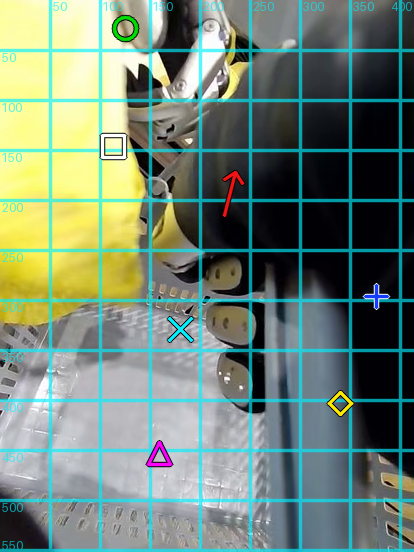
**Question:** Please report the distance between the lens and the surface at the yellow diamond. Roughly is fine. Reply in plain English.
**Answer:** Close to 2 in.

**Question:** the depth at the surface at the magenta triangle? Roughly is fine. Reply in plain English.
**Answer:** Depth: 12 in.

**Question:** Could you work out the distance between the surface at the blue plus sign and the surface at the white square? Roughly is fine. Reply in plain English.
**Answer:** About 4 in, straight-line.

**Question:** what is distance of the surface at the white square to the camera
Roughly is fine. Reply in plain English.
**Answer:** It's roughly 4 in from the lens.

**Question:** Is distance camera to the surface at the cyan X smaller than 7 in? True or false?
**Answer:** False.

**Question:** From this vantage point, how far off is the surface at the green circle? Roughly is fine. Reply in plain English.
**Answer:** The surface at the green circle sits about 6 in away.

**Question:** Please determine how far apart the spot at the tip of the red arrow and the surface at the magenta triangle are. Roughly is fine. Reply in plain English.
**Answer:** The distance is about 14 in.

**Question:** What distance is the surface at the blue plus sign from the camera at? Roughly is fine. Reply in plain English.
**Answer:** Approximately 2 in.

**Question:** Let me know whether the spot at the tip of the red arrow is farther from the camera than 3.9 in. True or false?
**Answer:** False.

